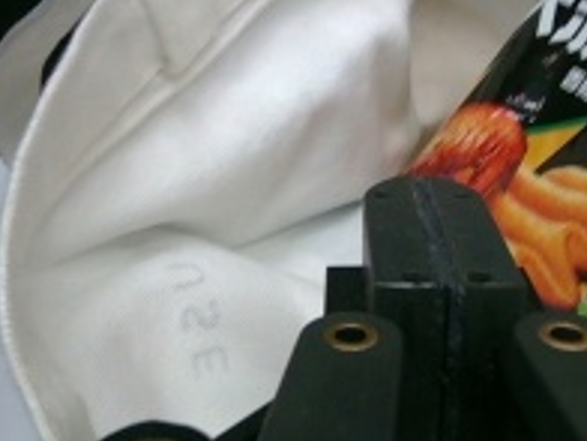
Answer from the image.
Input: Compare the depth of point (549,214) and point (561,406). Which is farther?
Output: Point (549,214)
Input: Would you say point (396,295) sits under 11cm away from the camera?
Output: Yes
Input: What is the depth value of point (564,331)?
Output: 6.9cm
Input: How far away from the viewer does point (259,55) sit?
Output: 20.9cm
